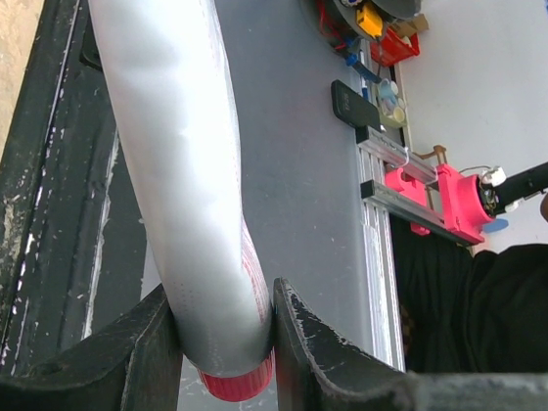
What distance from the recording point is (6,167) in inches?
14.26

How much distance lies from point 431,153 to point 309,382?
2.617 m

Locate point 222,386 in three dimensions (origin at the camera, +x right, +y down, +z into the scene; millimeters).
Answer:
(-16, 56, 129)

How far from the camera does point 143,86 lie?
6.8 centimetres

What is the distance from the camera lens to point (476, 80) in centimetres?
246.9

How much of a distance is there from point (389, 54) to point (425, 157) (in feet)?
2.542

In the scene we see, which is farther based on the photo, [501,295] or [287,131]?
[501,295]

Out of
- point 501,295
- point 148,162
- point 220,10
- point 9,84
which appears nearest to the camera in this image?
point 148,162

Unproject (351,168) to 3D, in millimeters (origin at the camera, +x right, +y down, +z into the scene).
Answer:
(135, -64, 750)

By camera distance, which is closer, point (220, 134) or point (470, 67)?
point (220, 134)

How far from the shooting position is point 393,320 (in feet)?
2.314

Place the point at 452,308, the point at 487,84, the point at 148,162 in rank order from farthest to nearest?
the point at 487,84 → the point at 452,308 → the point at 148,162

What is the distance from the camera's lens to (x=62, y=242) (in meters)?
0.374

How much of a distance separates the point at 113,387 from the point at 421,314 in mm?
997

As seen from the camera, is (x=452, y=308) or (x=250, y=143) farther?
(x=452, y=308)

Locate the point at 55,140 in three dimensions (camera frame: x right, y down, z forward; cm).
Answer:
(-21.2, -6.3, 39.8)

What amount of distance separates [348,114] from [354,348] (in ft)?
2.344

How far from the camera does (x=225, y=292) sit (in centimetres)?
10.1

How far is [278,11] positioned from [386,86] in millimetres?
2018

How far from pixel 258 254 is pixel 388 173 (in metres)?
0.409

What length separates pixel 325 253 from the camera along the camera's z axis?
635 mm

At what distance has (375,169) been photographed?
0.803 meters

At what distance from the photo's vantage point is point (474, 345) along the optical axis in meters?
0.891
